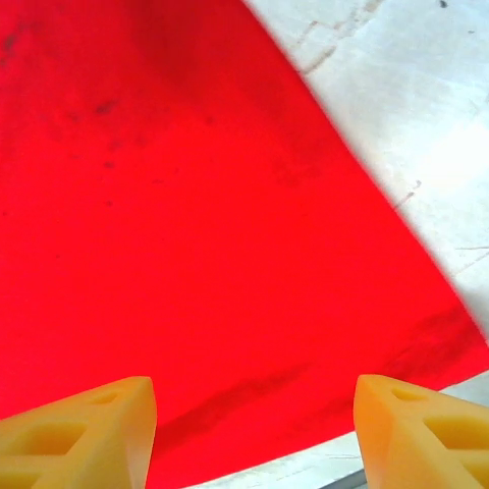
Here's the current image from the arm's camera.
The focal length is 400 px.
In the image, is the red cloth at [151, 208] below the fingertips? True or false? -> False
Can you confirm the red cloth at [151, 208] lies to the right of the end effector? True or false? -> False
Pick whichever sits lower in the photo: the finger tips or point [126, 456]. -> Point [126, 456]
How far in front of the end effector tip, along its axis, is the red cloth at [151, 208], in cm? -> 8.2 centimeters
